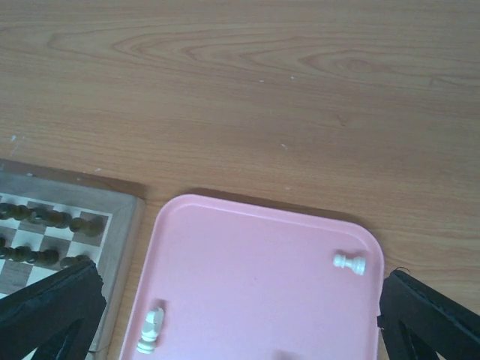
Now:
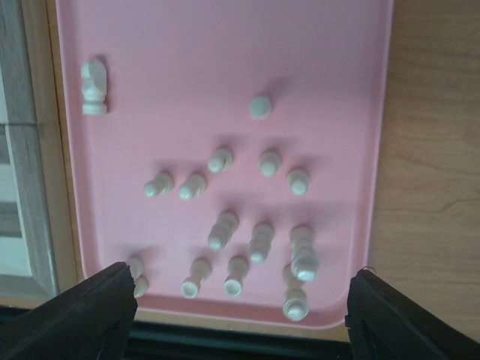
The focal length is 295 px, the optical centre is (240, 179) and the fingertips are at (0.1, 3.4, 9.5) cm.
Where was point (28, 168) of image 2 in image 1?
out of view
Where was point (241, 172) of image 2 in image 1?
out of view
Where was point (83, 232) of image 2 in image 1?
out of view
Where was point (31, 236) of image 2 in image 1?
out of view
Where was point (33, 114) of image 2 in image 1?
[97, 343]
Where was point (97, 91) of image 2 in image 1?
[154, 333]
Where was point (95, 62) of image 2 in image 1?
[159, 310]
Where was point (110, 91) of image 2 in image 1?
[161, 331]
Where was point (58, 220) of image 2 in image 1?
out of view
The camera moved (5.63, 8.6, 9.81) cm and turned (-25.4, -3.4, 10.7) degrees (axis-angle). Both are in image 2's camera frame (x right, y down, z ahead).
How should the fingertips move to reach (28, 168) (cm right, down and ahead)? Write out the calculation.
Match in image 1: out of view, so can't triangulate
Depth ≈ 21.7 cm
Right of the camera ≈ -15.8 cm
Down from the camera ≈ -0.8 cm
Offset = (right, down, depth) - fingertips = (-15.8, -0.8, 21.7) - (0.1, 3.4, 9.5) = (-15.9, -4.2, 12.2) cm
Would closing now pinch that exact spot? no
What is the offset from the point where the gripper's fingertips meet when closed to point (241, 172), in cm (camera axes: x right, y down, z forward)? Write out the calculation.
Match in image 1: out of view, so can't triangulate
Depth ≈ 21.6 cm
Right of the camera = (x - centre x) * depth / focal length = (241 - 240) * 21.6 / 295 = 0.1 cm
Down from the camera = (y - centre y) * depth / focal length = (172 - 179) * 21.6 / 295 = -0.5 cm
Offset = (right, down, depth) - fingertips = (0.1, -0.5, 21.6) - (0.1, 3.4, 9.5) = (0.0, -3.9, 12.1) cm
Would closing now pinch that exact spot? no
